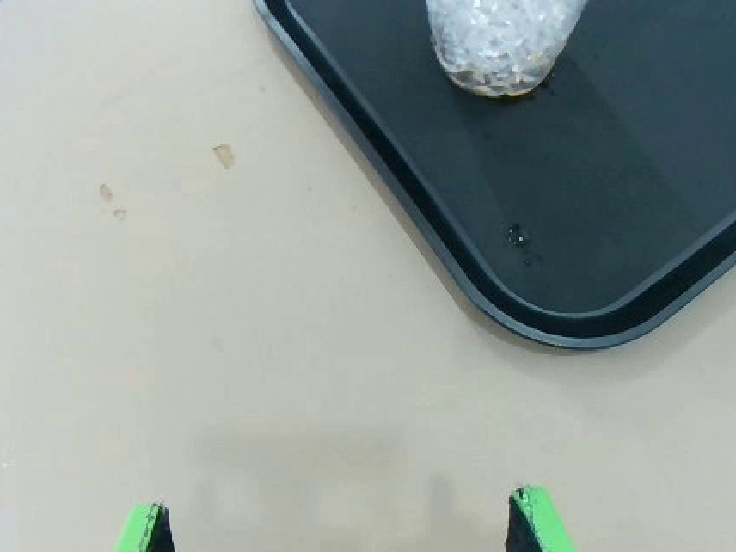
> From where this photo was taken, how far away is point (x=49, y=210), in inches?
10.9 in
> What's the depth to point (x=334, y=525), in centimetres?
23.6 cm
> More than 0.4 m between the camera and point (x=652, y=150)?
no
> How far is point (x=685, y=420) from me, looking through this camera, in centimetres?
23.3 cm
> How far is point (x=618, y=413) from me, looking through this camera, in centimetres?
23.6 cm
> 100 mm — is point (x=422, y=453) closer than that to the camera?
no
